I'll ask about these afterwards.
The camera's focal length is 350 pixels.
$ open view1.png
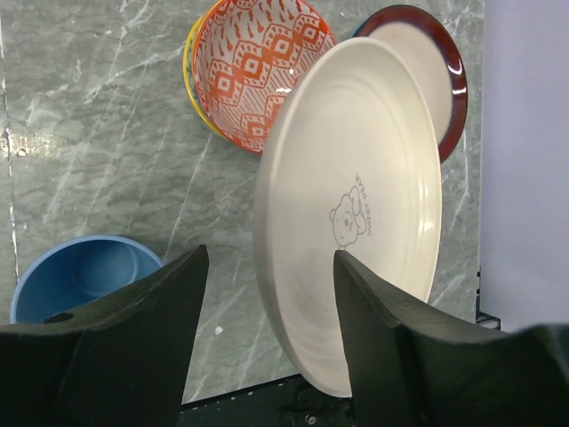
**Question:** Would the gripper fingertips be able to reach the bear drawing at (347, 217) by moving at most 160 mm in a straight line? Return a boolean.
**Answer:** True

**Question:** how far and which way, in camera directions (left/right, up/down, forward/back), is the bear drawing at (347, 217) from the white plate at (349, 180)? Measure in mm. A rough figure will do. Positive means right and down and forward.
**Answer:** [-1, 23, 1]

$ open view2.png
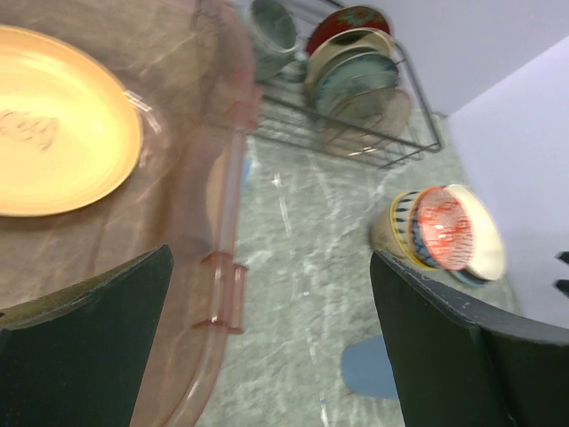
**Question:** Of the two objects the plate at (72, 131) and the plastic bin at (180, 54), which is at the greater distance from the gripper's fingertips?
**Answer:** plastic bin

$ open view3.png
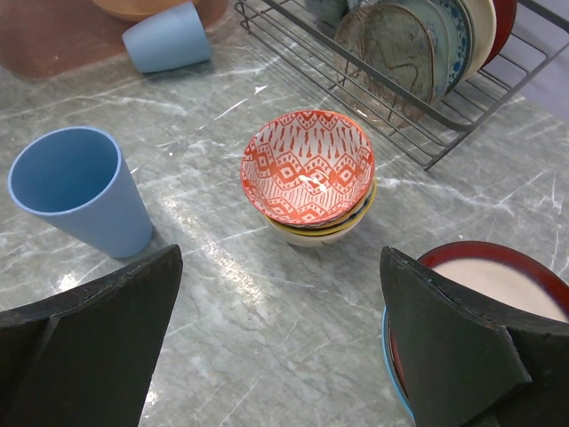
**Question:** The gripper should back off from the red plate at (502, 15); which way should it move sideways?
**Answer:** left

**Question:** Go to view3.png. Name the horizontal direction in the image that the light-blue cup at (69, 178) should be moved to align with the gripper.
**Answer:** right

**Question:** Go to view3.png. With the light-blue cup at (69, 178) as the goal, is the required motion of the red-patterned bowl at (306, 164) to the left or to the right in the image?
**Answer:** left

